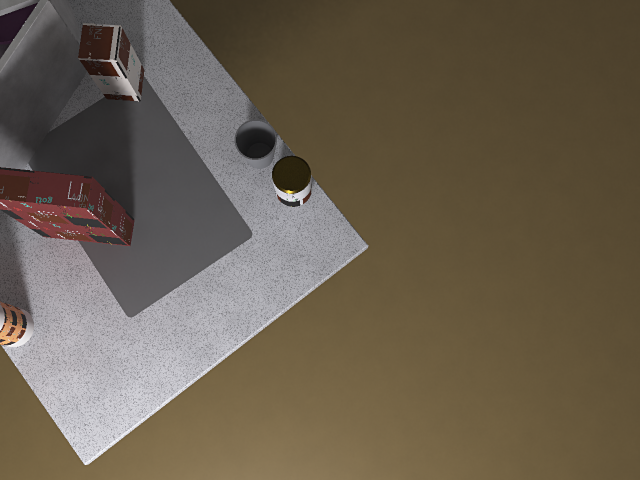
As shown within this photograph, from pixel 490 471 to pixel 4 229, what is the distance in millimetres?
1398

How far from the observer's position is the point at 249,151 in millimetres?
1672

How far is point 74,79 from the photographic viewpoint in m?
1.676

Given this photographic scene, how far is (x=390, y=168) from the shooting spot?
2.415 meters

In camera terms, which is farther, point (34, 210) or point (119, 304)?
point (119, 304)

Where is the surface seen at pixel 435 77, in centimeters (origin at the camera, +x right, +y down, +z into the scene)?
(34.5, -48.5, 247.2)

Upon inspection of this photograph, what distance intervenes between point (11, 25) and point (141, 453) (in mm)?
1169

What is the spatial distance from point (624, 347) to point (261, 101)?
125.4cm

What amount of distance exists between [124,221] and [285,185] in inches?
12.41

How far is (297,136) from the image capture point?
243.7 centimetres

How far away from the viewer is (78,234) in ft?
5.155

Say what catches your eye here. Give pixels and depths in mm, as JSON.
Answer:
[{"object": "box", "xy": [64, 206], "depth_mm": 1339}]

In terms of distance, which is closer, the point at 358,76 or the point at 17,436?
the point at 17,436

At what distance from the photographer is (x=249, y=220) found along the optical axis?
1.646 metres

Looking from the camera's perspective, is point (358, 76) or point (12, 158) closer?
point (12, 158)

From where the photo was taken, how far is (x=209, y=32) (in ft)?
8.225

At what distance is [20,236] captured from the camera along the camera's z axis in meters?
1.643

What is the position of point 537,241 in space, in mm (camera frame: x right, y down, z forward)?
(622, 4, 2368)
